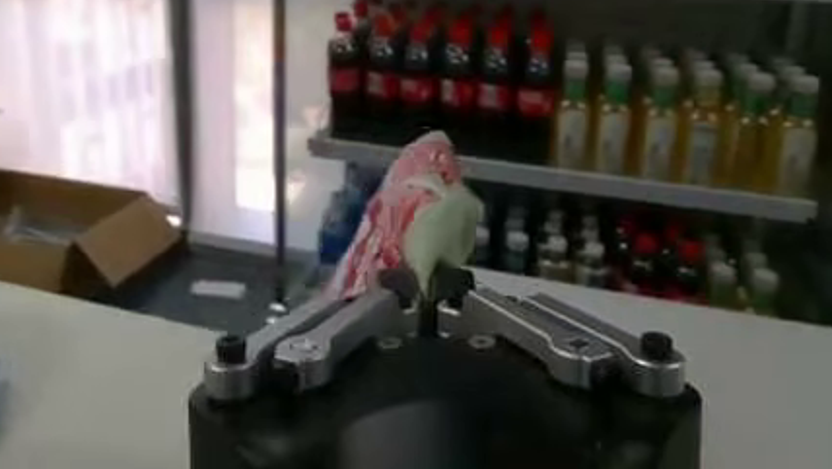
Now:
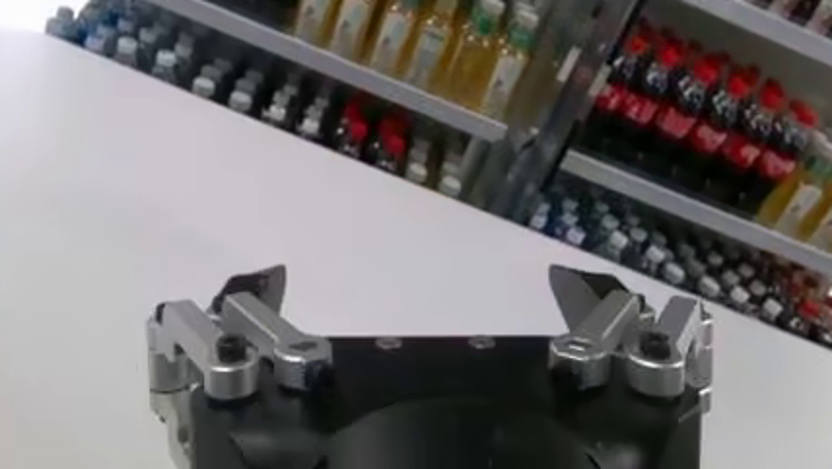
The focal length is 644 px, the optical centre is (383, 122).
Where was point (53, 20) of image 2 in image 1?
[330, 206]
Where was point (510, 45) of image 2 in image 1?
[792, 116]
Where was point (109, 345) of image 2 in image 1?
out of view
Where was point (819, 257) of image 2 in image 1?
out of view
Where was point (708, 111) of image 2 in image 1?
out of view
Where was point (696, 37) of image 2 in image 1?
out of view
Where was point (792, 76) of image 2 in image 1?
out of view
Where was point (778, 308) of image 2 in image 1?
out of view
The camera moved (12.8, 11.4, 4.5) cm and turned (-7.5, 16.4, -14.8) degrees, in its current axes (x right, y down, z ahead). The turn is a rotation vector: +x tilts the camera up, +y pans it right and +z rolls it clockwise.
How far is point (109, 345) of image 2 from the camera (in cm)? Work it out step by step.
Match in image 1: out of view, so can't triangulate
Estimated depth ≈ 34.4 cm
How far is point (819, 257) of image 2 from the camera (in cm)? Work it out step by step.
Match in image 1: out of view, so can't triangulate
Estimated depth ≈ 121.0 cm
